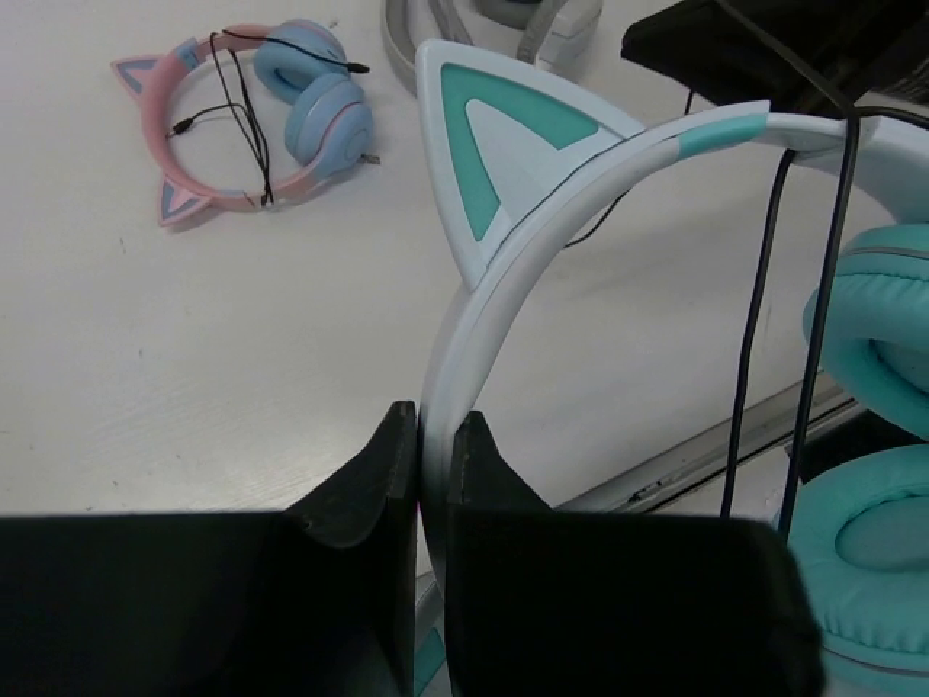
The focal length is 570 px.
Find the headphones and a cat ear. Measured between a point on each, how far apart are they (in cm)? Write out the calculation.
Headphones: at (301, 64), depth: about 50.7 cm
Cat ear: at (134, 68), depth: about 52.5 cm
Difference across the image: about 16.1 cm
Depth difference = 52.5 - 50.7 = 1.8 cm
Distance = sqrt(difference across the image^2 + depth difference^2) = sqrt(16.1^2 + 1.8^2) = 16.2 cm
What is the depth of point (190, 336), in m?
0.498
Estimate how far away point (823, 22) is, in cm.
24.6
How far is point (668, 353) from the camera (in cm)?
57.0
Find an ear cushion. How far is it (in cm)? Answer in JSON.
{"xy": [876, 347], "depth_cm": 16.5}
